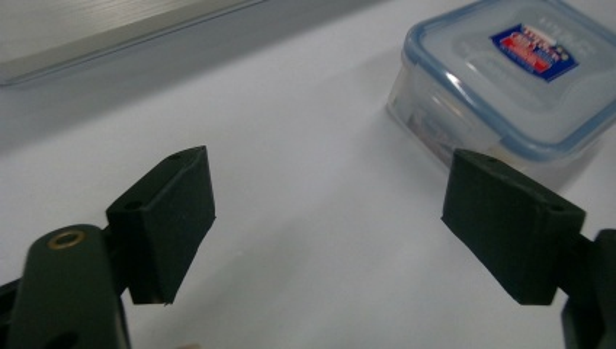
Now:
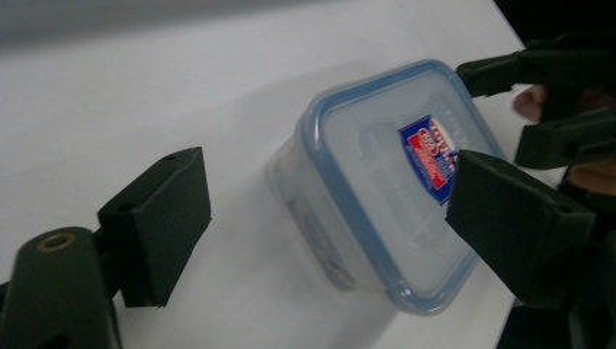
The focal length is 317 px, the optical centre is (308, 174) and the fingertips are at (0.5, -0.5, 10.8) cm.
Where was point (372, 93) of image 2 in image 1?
[459, 19]
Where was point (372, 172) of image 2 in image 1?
[471, 65]
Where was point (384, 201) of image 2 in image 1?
[486, 82]
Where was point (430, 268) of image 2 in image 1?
[548, 126]
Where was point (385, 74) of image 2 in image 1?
[467, 5]
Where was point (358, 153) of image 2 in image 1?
[455, 54]
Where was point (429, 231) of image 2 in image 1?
[540, 101]
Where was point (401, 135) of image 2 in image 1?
[493, 40]
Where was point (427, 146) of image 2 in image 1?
[522, 44]
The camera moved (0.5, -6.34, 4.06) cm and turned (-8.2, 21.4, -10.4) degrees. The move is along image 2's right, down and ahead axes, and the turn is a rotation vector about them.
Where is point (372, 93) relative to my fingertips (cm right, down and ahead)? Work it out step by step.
Same point in image 1: (459, 19)
Lens distortion: small
With the camera's turn undone = (459, 19) rotated by (8.2, -21.4, 10.4) degrees = (364, 0)
Shift in y = 0 - 93 = -93 px
Pixels from centre = 0 - 174 = -174 px
Depth = (focal length * move down - pixels from centre * move ahead) / shift = (317 * (-6.34) - (-174) * 4.06) / (-93) = (-2009.78 - (-706.44)) / (-93) = -1303.34 / (-93) = 14.0 cm
Right of the camera = (x - centre x) * depth / focal length = (372 - 308) * 14.0 / 317 = 2.8 cm
Down from the camera = (y - centre y) * depth / focal length = (93 - 174) * 14.0 / 317 = -3.6 cm
Offset = (right, down, depth) - fingertips = (2.8, -3.6, 14.0) - (0.5, -0.5, 10.8) = (2.3, -3.1, 3.2) cm
Between the fingers? no
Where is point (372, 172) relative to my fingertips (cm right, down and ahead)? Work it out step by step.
Same point in image 1: (471, 65)
Lens distortion: small
With the camera's turn undone = (471, 65) rotated by (8.2, -21.4, 10.4) degrees = (364, 48)
Shift in y = 48 - 172 = -124 px
Pixels from centre = 48 - 174 = -126 px
Depth = (focal length * move down - pixels from centre * move ahead) / shift = (317 * (-6.34) - (-126) * 4.06) / (-124) = (-2009.78 - (-511.56)) / (-124) = -1498.22 / (-124) = 12.1 cm
Right of the camera = (x - centre x) * depth / focal length = (372 - 308) * 12.1 / 317 = 2.4 cm
Down from the camera = (y - centre y) * depth / focal length = (172 - 174) * 12.1 / 317 = -0.1 cm
Offset = (right, down, depth) - fingertips = (2.4, -0.1, 12.1) - (0.5, -0.5, 10.8) = (1.9, 0.4, 1.3) cm
Between the fingers? maybe
